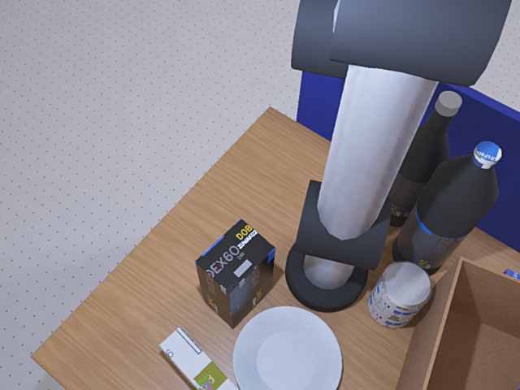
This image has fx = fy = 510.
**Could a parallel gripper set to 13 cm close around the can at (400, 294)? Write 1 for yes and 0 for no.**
1

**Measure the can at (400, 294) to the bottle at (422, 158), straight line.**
About 20.1 cm apart.

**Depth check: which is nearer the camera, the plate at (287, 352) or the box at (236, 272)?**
It looks like the box is nearer.

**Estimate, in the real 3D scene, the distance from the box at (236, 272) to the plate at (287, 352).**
approx 19.7 cm

